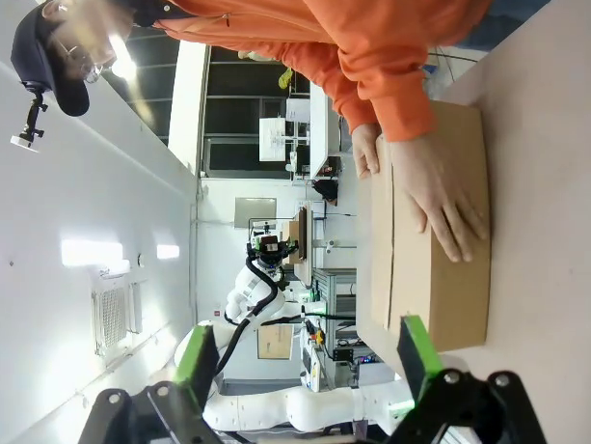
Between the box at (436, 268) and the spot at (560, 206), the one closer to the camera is the spot at (560, 206).
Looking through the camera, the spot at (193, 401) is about 96 mm away.
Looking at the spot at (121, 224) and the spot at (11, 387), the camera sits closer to the spot at (11, 387).
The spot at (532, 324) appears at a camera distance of 340 mm.
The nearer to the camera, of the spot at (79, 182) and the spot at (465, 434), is the spot at (465, 434).
